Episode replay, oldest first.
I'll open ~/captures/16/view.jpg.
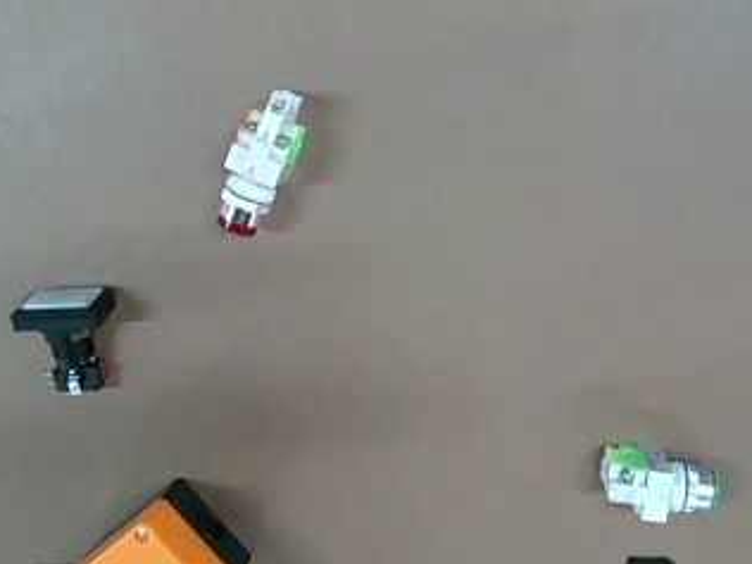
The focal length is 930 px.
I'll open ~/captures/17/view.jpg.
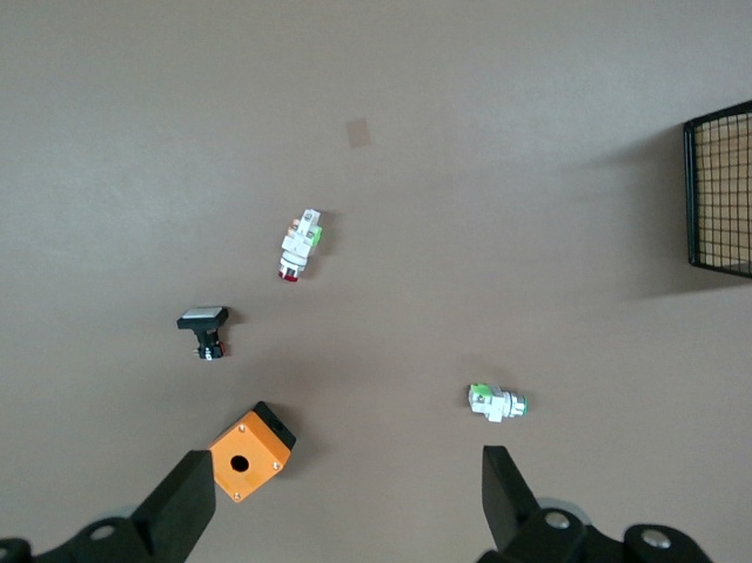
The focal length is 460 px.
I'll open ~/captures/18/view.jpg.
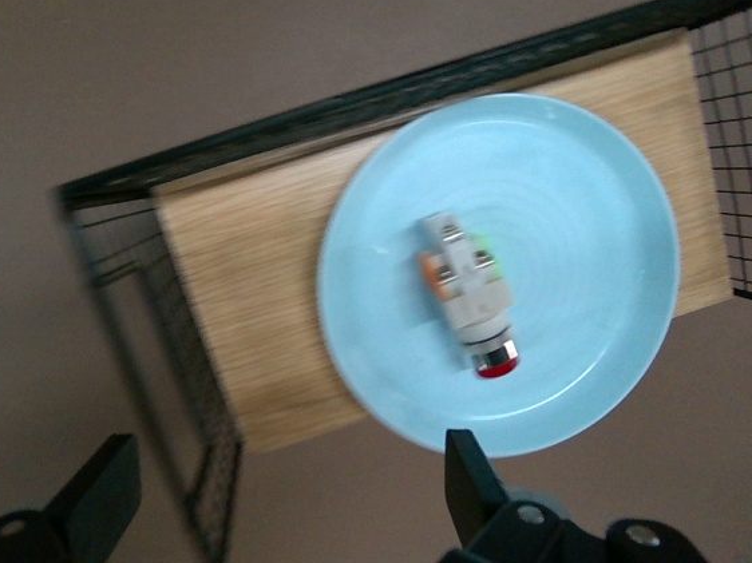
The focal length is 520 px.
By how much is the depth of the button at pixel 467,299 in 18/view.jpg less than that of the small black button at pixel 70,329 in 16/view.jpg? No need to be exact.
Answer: 27 cm
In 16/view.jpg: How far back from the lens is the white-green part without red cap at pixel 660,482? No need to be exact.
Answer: 51 cm
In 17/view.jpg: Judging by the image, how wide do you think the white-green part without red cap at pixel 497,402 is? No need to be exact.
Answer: 4 cm
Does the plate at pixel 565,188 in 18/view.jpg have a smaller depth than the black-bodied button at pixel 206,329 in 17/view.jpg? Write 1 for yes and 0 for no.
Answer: 1
